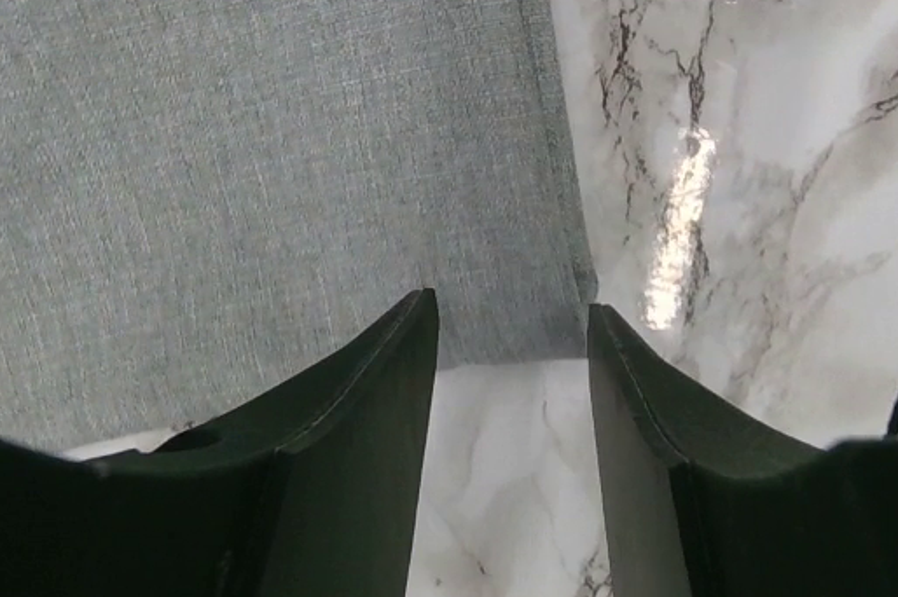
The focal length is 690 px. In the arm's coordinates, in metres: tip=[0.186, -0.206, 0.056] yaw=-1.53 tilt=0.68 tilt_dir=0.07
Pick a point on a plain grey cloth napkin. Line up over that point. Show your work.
Plain grey cloth napkin: pixel (269, 112)
Going straight down, the gripper lands at: (516, 275)
Error right in the image ≈ -0.063 m
Error up in the image ≈ 0.044 m
Image right, in the arm's axes = (cos(yaw), sin(yaw)) = (cos(-1.53), sin(-1.53)) = (0.041, -0.999)
Image up, in the arm's axes = (-sin(yaw), cos(yaw)) = (0.999, 0.041)
Move = error right * image right + error up * image up = -0.063 * (0.041, -0.999) + 0.044 * (0.999, 0.041) = (0.041, 0.065) m
Target = tip + move = (0.186, -0.206) + (0.041, 0.065) = (0.227, -0.141) m
Distance to move = sqrt(0.041^2 + 0.065^2) = 0.077 m
Lined up before the move (within 0.02 m)? 0.077 >= 0.02, so no
